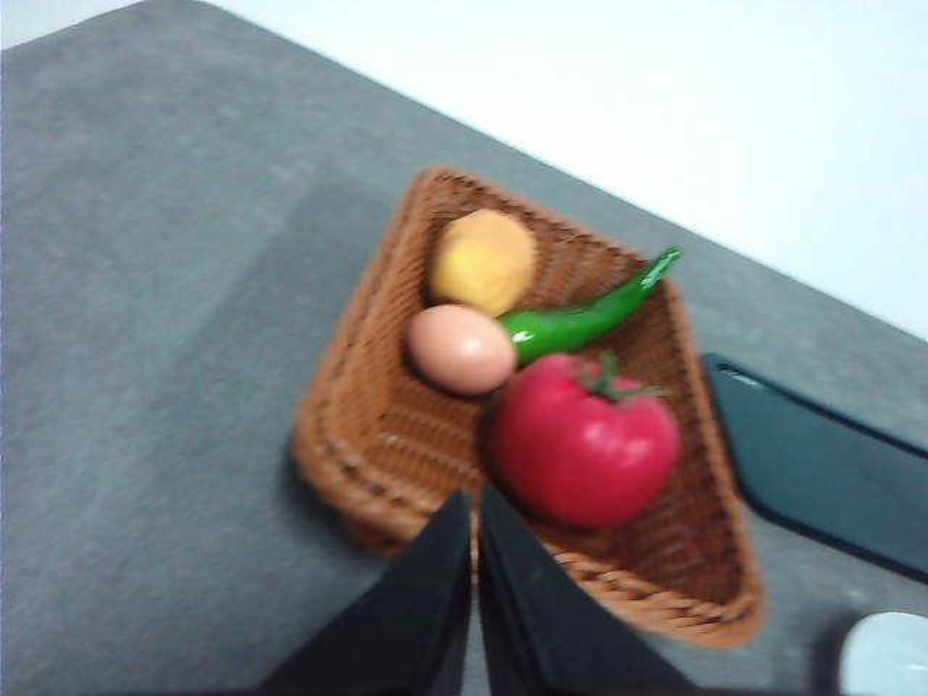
how much further does the gripper need to advance to be level with the egg at 460,350
Give it in centimeters. Leave out the unit.

20.4

How far do the arm's fingertips sit from the basket at 364,437 (centimeters)? Leave out the unit.

18.6

State the distance between the gripper fingertips and the tomato at 583,442. Give it in centimeters. Leave out the unit.

15.4

Tell me the distance from the viewpoint to the green chili pepper at 587,318. Give it in centimeters. Leave out the unit.

41.6

Operator check: the green chili pepper at 587,318 left or right of TCP?

right

What's the lateral misalignment of the egg at 460,350 relative to the jaws (centimeters)? Leave out the unit. Use signs: + is right.

-0.8

